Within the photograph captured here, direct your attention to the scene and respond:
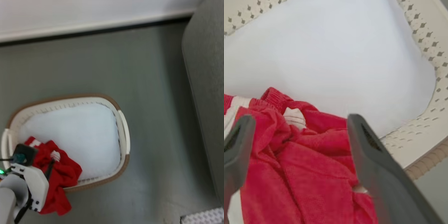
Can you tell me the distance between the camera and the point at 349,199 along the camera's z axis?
0.597ft

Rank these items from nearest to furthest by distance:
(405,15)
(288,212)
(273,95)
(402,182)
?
(402,182), (288,212), (273,95), (405,15)

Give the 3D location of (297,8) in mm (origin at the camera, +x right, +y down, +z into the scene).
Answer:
(-49, -135, 290)

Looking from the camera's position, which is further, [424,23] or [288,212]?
[424,23]

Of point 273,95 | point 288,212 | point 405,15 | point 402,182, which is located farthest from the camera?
point 405,15

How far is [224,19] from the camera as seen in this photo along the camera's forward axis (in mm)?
238

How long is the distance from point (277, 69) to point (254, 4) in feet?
0.266

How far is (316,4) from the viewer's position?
0.975ft

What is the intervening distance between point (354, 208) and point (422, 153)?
0.255ft

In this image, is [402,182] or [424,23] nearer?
[402,182]

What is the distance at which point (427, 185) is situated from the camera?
366 mm

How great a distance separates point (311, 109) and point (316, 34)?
0.340 feet

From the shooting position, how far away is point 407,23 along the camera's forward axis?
0.295 metres

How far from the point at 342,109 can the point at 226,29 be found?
173 millimetres

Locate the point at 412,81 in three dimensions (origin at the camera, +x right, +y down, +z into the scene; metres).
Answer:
(0.093, -0.038, 0.303)

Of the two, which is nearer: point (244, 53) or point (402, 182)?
point (402, 182)

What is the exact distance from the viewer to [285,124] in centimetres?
21.8

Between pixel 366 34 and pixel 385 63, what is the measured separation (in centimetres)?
4.7

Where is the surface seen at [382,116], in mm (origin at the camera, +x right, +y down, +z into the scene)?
(57, 6, 303)

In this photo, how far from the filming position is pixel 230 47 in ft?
0.868

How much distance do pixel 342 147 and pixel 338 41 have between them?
0.150m

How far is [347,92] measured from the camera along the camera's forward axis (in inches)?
12.00

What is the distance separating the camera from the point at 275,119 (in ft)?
0.680
